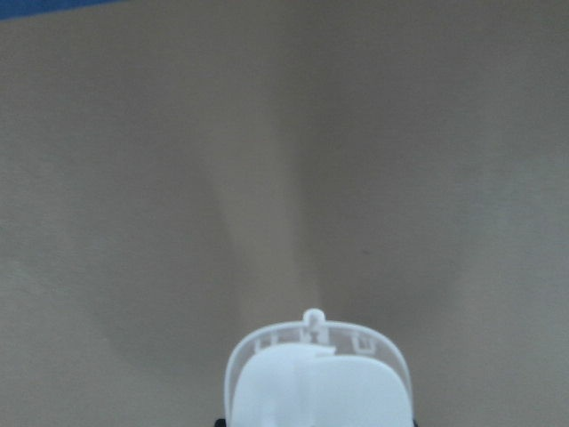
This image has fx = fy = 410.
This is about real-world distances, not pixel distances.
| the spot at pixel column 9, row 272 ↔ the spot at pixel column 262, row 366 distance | 5 inches |
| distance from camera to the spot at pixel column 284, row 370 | 6 inches |
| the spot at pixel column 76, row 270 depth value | 8 inches |
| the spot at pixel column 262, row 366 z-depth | 6 inches |
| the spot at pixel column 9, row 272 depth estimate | 8 inches |
